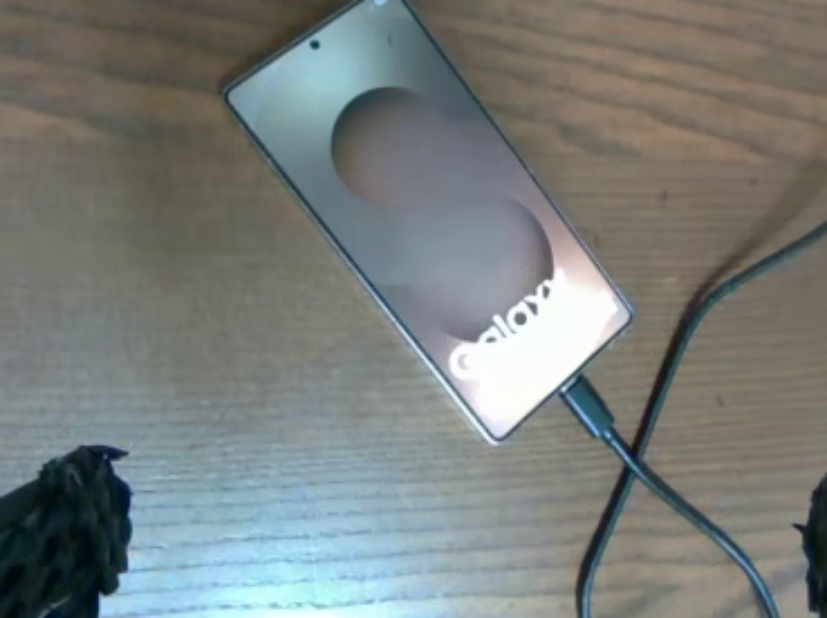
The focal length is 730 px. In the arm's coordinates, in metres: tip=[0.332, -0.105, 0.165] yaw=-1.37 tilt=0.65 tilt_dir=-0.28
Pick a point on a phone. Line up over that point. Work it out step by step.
Phone: pixel (368, 126)
Where the gripper would land: (300, 398)
Error right in the image ≈ 0.019 m
Error up in the image ≈ 0.098 m
Image right, in the arm's axes = (cos(yaw), sin(yaw)) = (cos(-1.37), sin(-1.37)) = (0.199, -0.980)
Image up, in the arm's axes = (-sin(yaw), cos(yaw)) = (0.980, 0.199)
Move = error right × image right + error up × image up = 0.019 × (0.199, -0.980) + 0.098 × (0.980, 0.199) = (0.100, 0.001) m
Target = tip + move = (0.332, -0.105) + (0.100, 0.001) = (0.432, -0.104) m
Distance to move = √(0.100² + 0.001²) = 0.100 m
Lined up before moving (within 0.02 m)? 0.100 ≥ 0.02, so no
